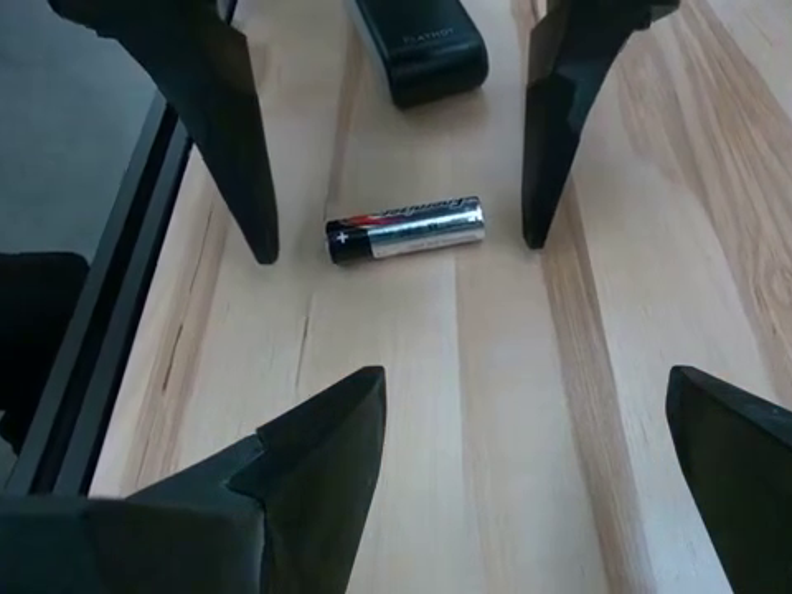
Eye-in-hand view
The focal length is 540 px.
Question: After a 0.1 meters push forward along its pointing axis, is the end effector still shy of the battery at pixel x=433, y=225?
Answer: nope

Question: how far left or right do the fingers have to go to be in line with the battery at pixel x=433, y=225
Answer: 0.024 meters to the left, more or less.

